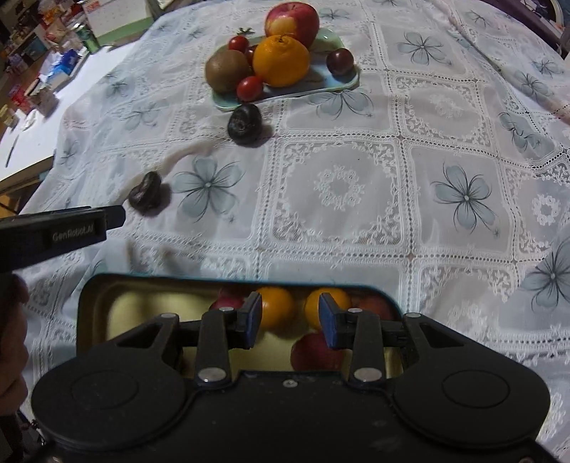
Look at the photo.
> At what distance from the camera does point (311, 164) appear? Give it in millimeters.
The depth is 259 mm.
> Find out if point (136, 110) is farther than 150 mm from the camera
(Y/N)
Y
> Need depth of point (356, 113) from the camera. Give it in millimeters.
Its depth is about 271 mm.
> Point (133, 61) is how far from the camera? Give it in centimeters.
I'd estimate 41.9 cm.
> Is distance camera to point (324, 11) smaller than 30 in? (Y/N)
Y
